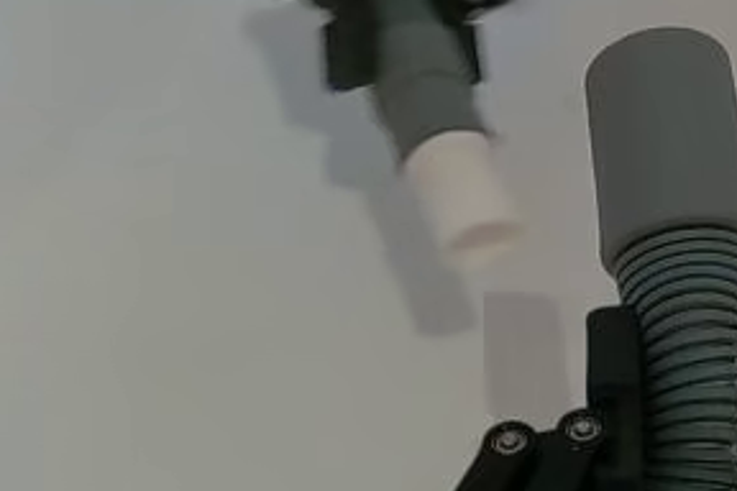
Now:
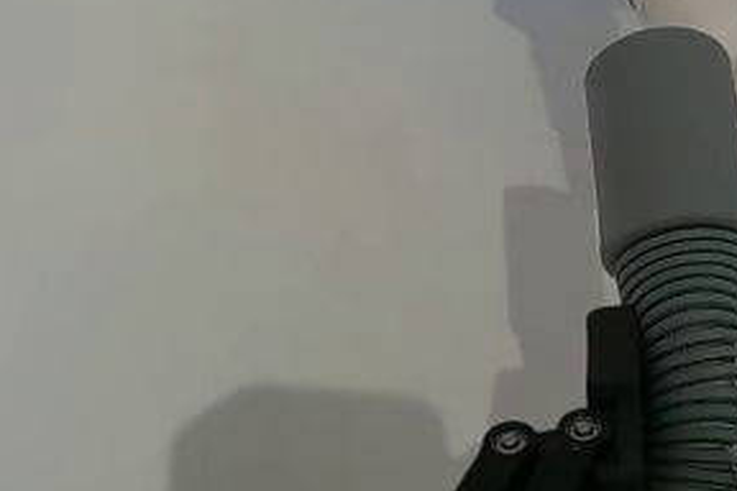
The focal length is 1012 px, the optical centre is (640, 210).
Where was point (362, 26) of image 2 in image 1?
[201, 233]
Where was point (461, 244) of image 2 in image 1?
[321, 411]
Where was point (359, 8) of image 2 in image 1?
[196, 216]
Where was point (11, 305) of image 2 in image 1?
out of view
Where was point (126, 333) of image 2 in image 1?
out of view
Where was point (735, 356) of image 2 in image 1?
on the gripper
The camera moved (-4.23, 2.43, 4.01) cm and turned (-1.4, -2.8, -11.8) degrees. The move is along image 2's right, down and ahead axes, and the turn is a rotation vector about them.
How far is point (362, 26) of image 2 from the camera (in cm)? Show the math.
In image 1: (201, 233)
Lens distortion: small
Corrected for the turn = (201, 233) rotated by (1.4, 2.8, 11.8) degrees = (265, 125)
Parallax in y = 125 − 26 = 99 px
Pixels from centre = 125 − 210 = -85 px
Depth = (focal length × move down − pixels from centre × move ahead) ÷ parallax = (1012 × 2.43 − (-85) × 4.01) ÷ 99 = (2459.16 − (-340.85)) ÷ 99 = 2800.01 ÷ 99 = 28.3 cm
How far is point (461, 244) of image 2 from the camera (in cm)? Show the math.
In image 1: (321, 411)
Lens distortion: small
Corrected for the turn = (321, 411) rotated by (1.4, 2.8, 11.8) degrees = (344, 320)
Parallax in x = 344 − 461 = -117 px
Pixels from centre = 344 − 640 = -296 px
Depth = (focal length × move right − pixels from centre × move ahead) ÷ parallax = (1012 × (-4.23) − (-296) × 4.01) ÷ (-117) = (-4280.76 − (-1186.96)) ÷ (-117) = -3093.8 ÷ (-117) = 26.4 cm
